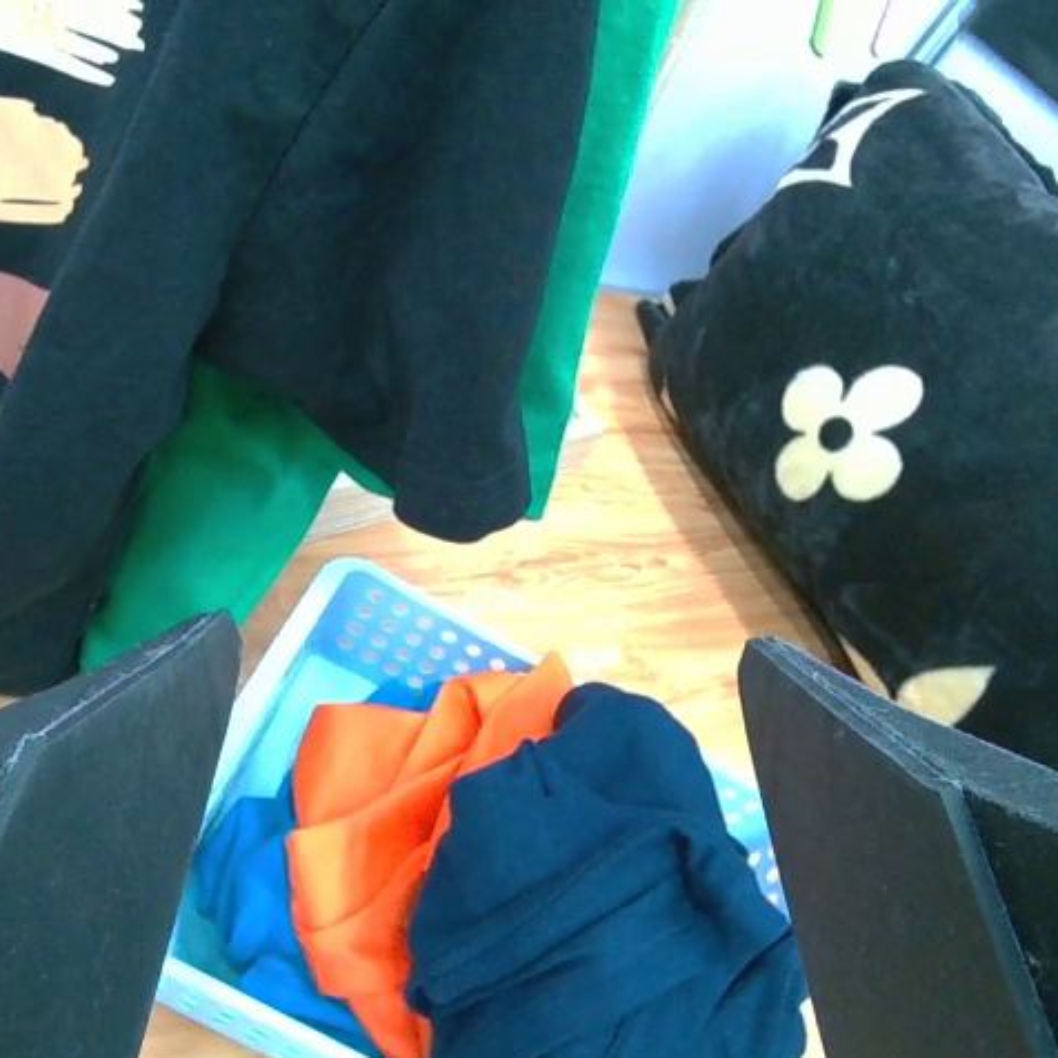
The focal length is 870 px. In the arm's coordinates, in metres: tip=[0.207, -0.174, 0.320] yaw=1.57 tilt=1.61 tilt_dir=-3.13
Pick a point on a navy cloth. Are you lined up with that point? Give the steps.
Navy cloth: at (594, 927)
Where the gripper would land if lowered vertically: (215, 983)
Error right in the picture ≈ 0.105 m
Error up in the picture ≈ 0.012 m
Picture right, in the arm's axes = (cos(yaw), sin(yaw)) = (cos(1.57), sin(1.57)) = (0.001, 1.000)
Picture up, in the arm's axes = (-sin(yaw), cos(yaw)) = (-1.000, 0.001)
Move = error right · picture right + error up · picture up = 0.105 · (0.001, 1.000) + 0.012 · (-1.000, 0.001) = (-0.012, 0.105) m
Target = tip + move = (0.207, -0.174) + (-0.012, 0.105) = (0.195, -0.069) m
Distance to move = √((-0.012)² + 0.105²) = 0.106 m
Lined up (within 0.02 m)? 0.106 ≥ 0.02, so no
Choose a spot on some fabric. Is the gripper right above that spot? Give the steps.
Fabric: at (372, 812)
Where the gripper would land if lowered vertically: (215, 983)
Error right in the picture ≈ 0.049 m
Error up in the picture ≈ 0.074 m
Picture right, in the arm's axes = (cos(yaw), sin(yaw)) = (cos(1.57), sin(1.57)) = (0.001, 1.000)
Picture up, in the arm's axes = (-sin(yaw), cos(yaw)) = (-1.000, 0.001)
Move = error right · picture right + error up · picture up = 0.049 · (0.001, 1.000) + 0.074 · (-1.000, 0.001) = (-0.074, 0.049) m
Target = tip + move = (0.207, -0.174) + (-0.074, 0.049) = (0.133, -0.125) m
Distance to move = √((-0.074)² + 0.049²) = 0.089 m
Lined up (within 0.02 m)? 0.089 ≥ 0.02, so no
